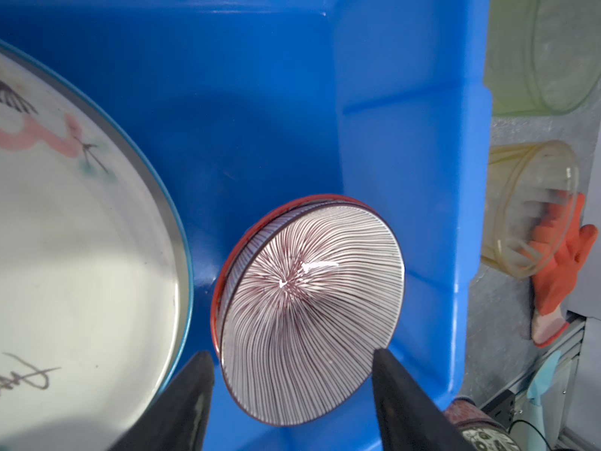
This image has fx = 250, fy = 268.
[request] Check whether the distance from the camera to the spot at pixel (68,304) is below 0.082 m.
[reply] nope
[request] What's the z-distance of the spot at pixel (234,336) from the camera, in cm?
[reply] Close to 13.4 cm.
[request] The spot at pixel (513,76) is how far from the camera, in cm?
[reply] Roughly 14.4 cm.
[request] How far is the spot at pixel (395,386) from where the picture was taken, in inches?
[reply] Roughly 3.0 in from the viewpoint.
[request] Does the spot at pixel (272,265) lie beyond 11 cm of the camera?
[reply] yep
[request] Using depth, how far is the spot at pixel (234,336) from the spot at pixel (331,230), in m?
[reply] That's roughly 0.075 m.
